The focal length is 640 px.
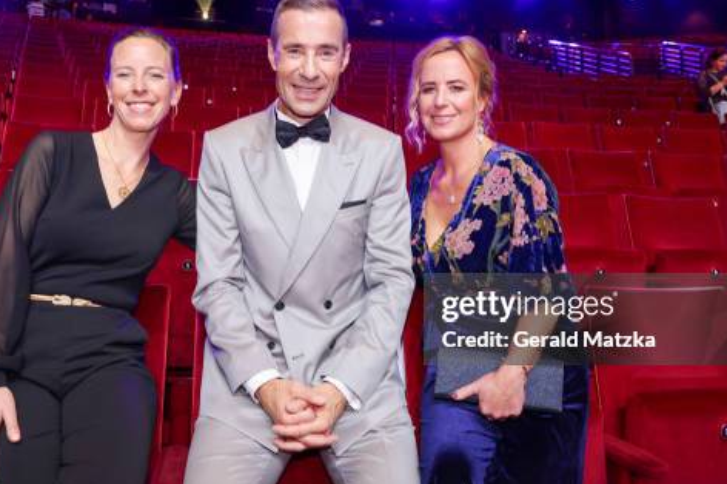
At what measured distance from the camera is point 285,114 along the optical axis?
1.28m

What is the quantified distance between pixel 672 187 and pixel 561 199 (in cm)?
114

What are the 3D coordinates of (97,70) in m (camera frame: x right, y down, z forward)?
(-2.19, -1.41, 5.11)

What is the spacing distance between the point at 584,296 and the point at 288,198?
73cm

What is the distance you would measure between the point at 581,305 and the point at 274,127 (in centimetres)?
76

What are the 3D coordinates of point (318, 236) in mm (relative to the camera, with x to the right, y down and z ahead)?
(-84, -10, 1175)

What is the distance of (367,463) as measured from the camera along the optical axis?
3.51ft

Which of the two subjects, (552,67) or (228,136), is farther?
(552,67)

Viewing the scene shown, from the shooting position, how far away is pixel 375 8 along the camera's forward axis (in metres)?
13.5

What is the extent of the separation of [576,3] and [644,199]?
12771 mm

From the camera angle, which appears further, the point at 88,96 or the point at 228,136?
the point at 88,96

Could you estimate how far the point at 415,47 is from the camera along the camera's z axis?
31.1 feet

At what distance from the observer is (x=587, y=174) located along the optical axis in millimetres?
3050

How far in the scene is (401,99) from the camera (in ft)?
17.4

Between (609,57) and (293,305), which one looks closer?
(293,305)

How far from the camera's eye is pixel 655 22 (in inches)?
530

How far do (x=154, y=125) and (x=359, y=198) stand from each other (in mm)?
457

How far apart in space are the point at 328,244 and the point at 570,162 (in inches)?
85.7

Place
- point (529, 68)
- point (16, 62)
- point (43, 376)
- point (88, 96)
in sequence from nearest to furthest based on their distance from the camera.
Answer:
point (43, 376) → point (88, 96) → point (16, 62) → point (529, 68)

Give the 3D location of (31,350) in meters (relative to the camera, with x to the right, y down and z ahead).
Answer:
(-0.58, 0.19, 1.10)

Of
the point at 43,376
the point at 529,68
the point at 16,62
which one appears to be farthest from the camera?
the point at 529,68

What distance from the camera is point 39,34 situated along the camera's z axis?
6.95m

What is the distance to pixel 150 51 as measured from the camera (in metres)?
1.29
